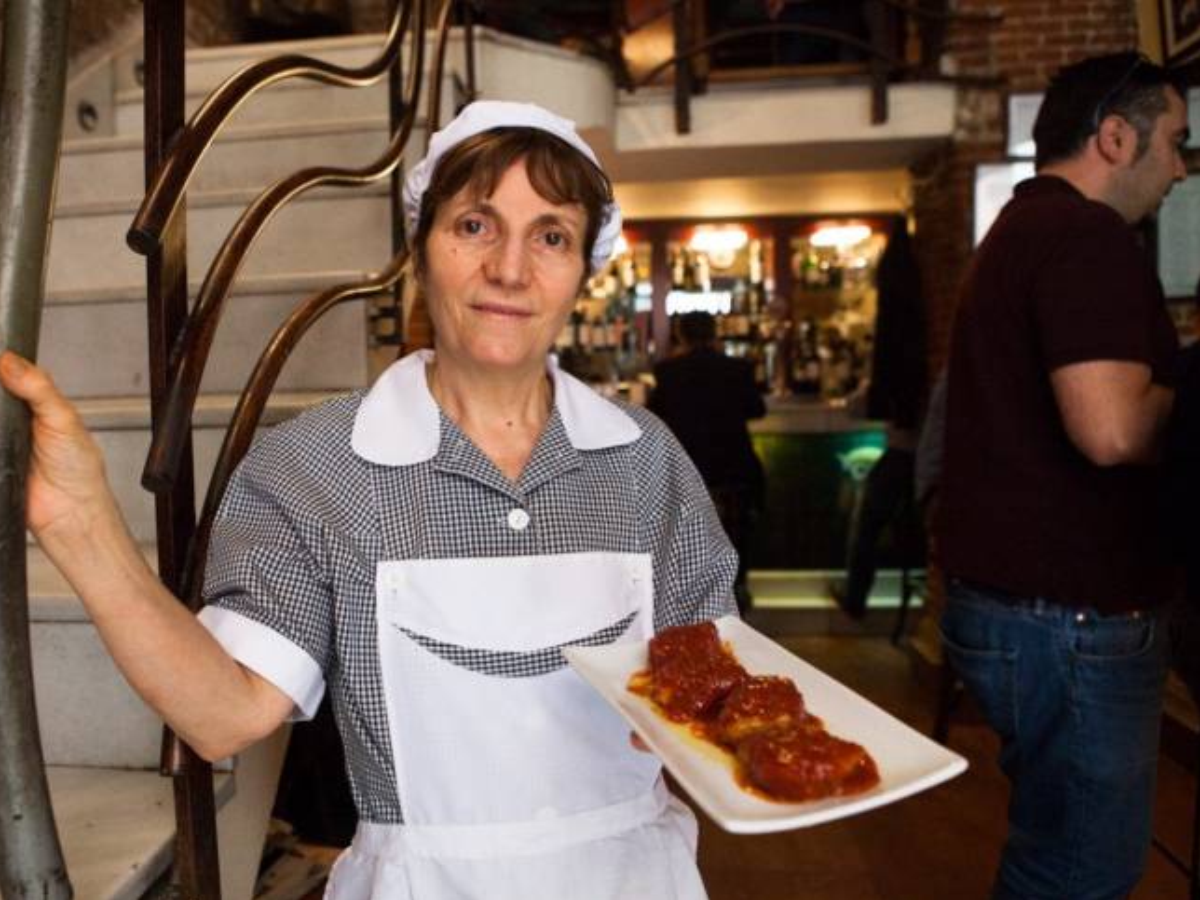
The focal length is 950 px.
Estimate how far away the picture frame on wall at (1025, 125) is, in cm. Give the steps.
Opposite edges: (1025, 93), (1022, 159)
True size: about 29.7 cm
Size in pixels = sqrt((1025 - 1022)^2 + (159 - 93)^2) = 66 px
Depth = focal length * true size / size in pixels = 950 * 29.7 / 66 = 427.5 cm
